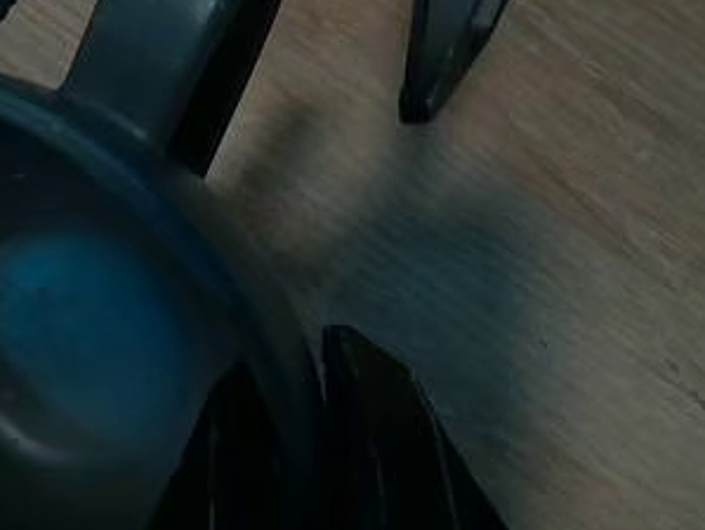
- Tell me how far into the scene the spot at (675, 83) sits, measured from the camera.
- approx. 23.7 cm
- How far does the spot at (451, 236) lie from the point of view of this shot?
- approx. 22.5 cm
- distance camera the spot at (255, 375)
- approx. 7.6 cm
- Which is closer to where the photo was taken from, the spot at (359, 168) or the spot at (15, 302)?
- the spot at (15, 302)
- Using depth, how far is the spot at (668, 267) from the spot at (451, 236)?
- approx. 4.8 cm
- Tell me the distance from the viewpoint to the spot at (288, 210).
- approx. 22.2 cm
- Please report the distance between the lens and the spot at (668, 267).
- approx. 22.7 cm
